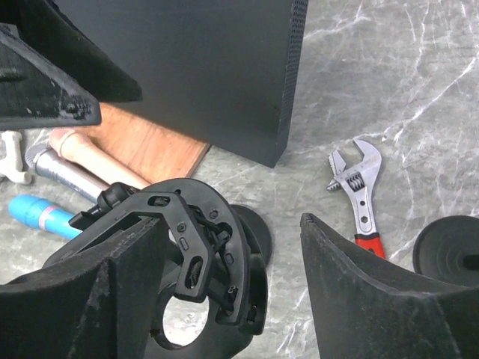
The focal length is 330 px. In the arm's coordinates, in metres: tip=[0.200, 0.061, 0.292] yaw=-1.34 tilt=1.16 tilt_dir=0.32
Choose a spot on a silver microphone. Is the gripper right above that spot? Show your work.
Silver microphone: pixel (44, 161)
Spot straight below the gripper: (288, 252)
Error right in the image ≈ -0.353 m
Error up in the image ≈ 0.134 m
Image right, in the arm's axes = (cos(yaw), sin(yaw)) = (cos(-1.34), sin(-1.34)) = (0.229, -0.973)
Image up, in the arm's axes = (-sin(yaw), cos(yaw)) = (0.973, 0.229)
Move = error right · image right + error up · image up = -0.353 · (0.229, -0.973) + 0.134 · (0.973, 0.229) = (0.050, 0.374) m
Target = tip + move = (0.200, 0.061) + (0.050, 0.374) = (0.250, 0.435) m
Length of the move = √(0.050² + 0.374²) = 0.377 m
Lined up (within 0.02 m)? 0.377 ≥ 0.02, so no
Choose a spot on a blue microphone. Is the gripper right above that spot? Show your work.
Blue microphone: pixel (33, 209)
Spot straight below the gripper: (288, 252)
Error right in the image ≈ -0.358 m
Error up in the image ≈ 0.060 m
Image right, in the arm's axes = (cos(yaw), sin(yaw)) = (cos(-1.34), sin(-1.34)) = (0.229, -0.973)
Image up, in the arm's axes = (-sin(yaw), cos(yaw)) = (0.973, 0.229)
Move = error right · image right + error up · image up = -0.358 · (0.229, -0.973) + 0.060 · (0.973, 0.229) = (-0.024, 0.362) m
Target = tip + move = (0.200, 0.061) + (-0.024, 0.362) = (0.176, 0.423) m
Length of the move = √((-0.024)² + 0.362²) = 0.363 m
Lined up (within 0.02 m)? 0.363 ≥ 0.02, so no
